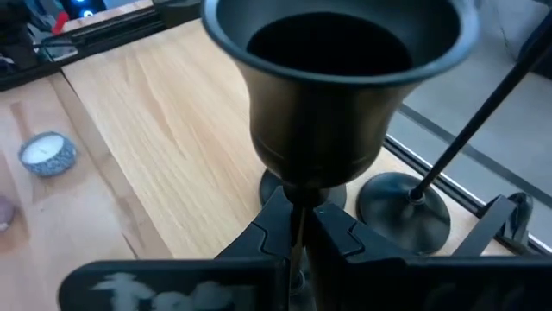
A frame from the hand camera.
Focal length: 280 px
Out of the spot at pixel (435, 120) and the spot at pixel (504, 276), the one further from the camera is the spot at pixel (435, 120).
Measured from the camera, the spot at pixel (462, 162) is 1462 mm away.
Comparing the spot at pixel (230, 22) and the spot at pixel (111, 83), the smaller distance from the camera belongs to the spot at pixel (230, 22).
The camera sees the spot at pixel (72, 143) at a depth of 414 mm.
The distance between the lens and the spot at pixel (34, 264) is 328 mm.
